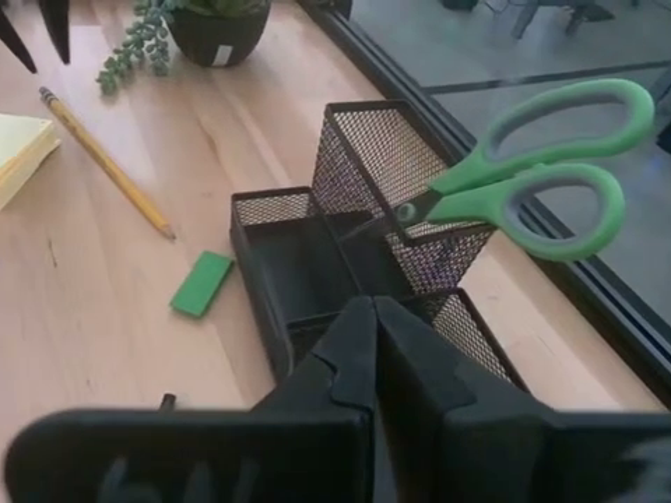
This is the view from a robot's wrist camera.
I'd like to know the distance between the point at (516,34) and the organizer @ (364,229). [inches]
Around 129.4in, point to point.
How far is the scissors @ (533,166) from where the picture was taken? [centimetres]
Around 19.8cm.
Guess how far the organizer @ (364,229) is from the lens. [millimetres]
Somewhere near 260mm.
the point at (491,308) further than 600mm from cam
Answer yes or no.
No
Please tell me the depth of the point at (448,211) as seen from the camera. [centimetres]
Roughly 22.8cm.
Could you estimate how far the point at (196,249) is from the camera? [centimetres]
That's 29.5cm.
